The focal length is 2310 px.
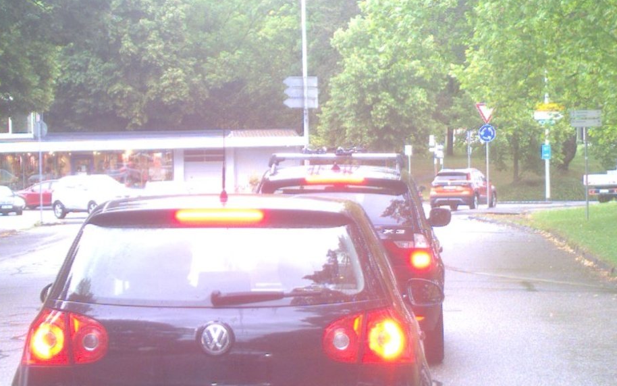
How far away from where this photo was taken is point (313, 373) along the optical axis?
8.81 metres

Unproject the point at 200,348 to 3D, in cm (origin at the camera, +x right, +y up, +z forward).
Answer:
(-41, -58, 880)

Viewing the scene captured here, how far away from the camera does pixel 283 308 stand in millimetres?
8909

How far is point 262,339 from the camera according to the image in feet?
28.9

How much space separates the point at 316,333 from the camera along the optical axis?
8784 millimetres

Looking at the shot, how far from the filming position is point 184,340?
8.85 m

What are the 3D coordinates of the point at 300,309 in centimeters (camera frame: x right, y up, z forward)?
(-3, -45, 897)

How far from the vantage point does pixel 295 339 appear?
887 centimetres

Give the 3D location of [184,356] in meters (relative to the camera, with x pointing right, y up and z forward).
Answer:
(-0.47, -0.61, 8.75)

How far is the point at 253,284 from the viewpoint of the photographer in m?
9.01

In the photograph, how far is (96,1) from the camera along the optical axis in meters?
36.8

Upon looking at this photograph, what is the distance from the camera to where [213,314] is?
28.9 feet
